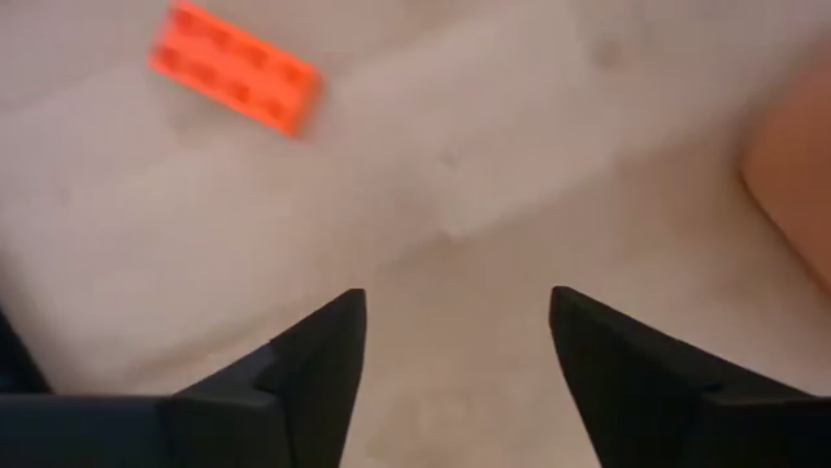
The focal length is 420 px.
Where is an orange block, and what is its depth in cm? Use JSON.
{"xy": [235, 65], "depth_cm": 17.2}
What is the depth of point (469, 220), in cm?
20.9
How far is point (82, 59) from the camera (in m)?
0.19
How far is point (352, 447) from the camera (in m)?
0.22
